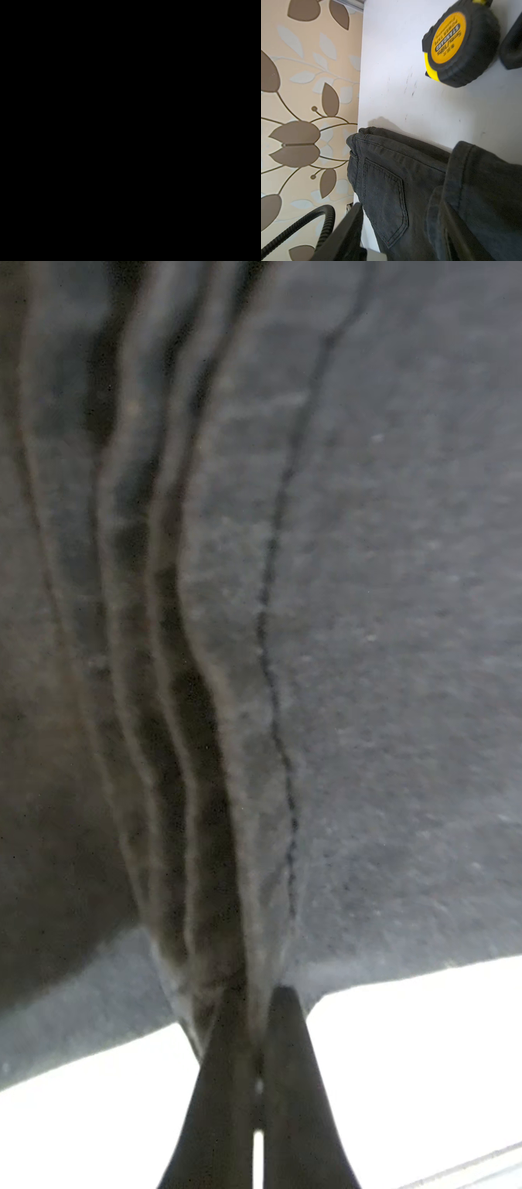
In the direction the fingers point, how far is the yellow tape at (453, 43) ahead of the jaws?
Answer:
3.0 in.
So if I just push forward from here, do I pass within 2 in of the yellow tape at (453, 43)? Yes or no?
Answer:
No.
